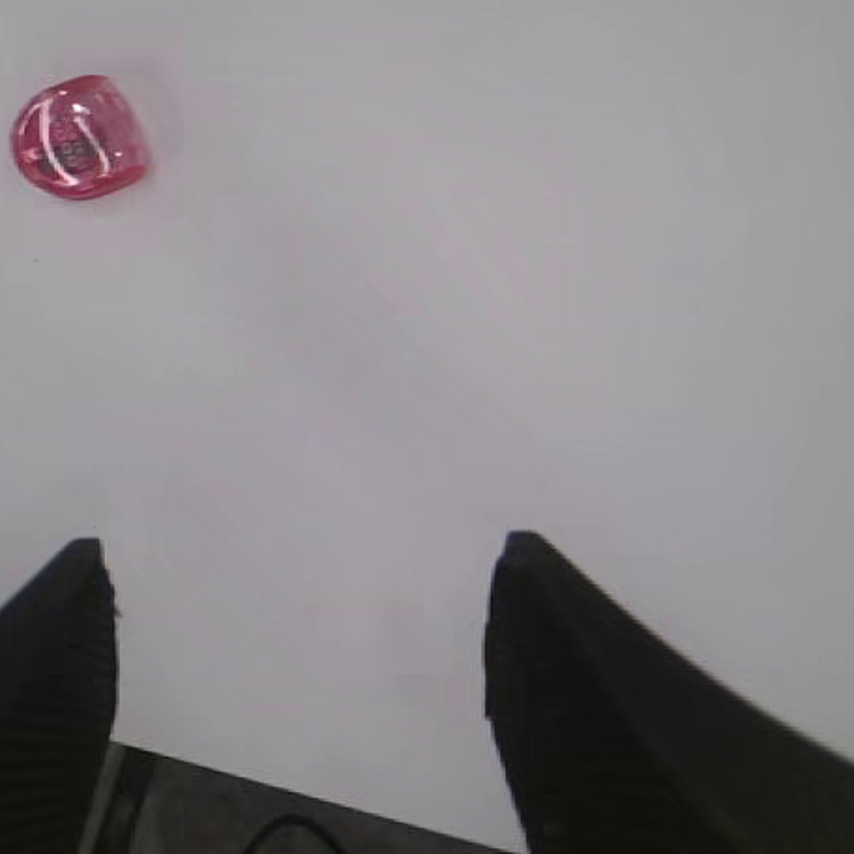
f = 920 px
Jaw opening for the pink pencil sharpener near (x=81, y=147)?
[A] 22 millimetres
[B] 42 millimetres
[B] 42 millimetres
